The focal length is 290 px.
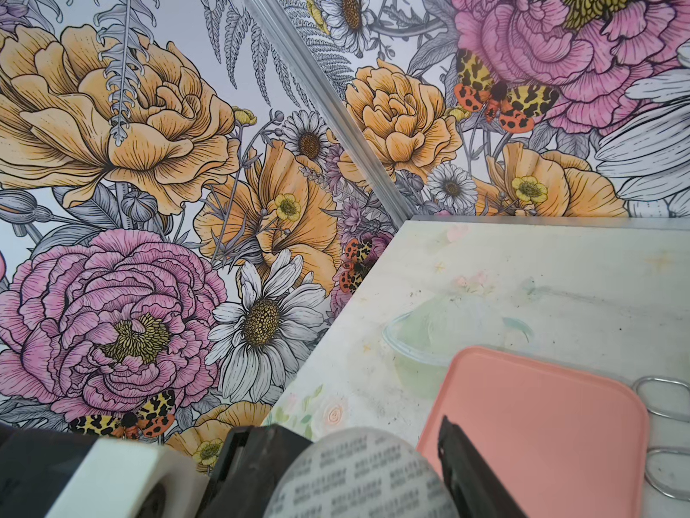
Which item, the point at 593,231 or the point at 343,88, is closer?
the point at 593,231

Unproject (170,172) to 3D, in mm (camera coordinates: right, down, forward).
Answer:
(-318, -146, 561)

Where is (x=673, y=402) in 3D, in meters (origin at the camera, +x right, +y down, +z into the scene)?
(0.336, 0.136, 0.267)

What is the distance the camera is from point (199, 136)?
1.898ft

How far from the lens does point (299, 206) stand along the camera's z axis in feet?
2.28

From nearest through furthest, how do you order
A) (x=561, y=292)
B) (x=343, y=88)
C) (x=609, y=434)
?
(x=609, y=434) < (x=561, y=292) < (x=343, y=88)

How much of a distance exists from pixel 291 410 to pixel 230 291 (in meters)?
0.27

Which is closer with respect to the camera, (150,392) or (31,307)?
(31,307)

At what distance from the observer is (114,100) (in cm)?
51.3

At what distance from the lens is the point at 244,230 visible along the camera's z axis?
637 mm

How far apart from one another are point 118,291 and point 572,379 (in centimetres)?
71.4

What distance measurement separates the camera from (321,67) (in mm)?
646

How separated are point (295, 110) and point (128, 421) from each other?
67.2 centimetres

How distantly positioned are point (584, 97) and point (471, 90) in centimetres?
15.6

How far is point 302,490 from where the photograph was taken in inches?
3.20

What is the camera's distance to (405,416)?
1.456ft

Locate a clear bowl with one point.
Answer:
(428, 340)

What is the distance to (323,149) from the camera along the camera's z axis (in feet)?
2.33
